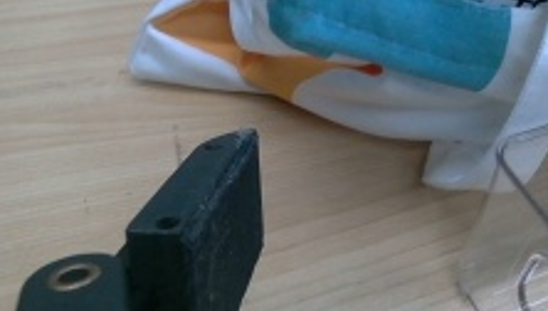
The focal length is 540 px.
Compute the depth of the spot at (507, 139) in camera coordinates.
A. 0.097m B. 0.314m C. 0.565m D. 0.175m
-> D
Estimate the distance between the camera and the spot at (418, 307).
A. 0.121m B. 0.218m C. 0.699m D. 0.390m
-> B
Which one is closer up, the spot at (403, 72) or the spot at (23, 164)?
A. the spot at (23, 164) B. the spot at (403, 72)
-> B
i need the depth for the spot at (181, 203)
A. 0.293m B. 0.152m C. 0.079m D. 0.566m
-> C
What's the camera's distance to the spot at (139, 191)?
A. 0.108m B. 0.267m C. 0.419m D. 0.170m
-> B
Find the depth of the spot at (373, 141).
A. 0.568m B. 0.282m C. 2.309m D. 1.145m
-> B
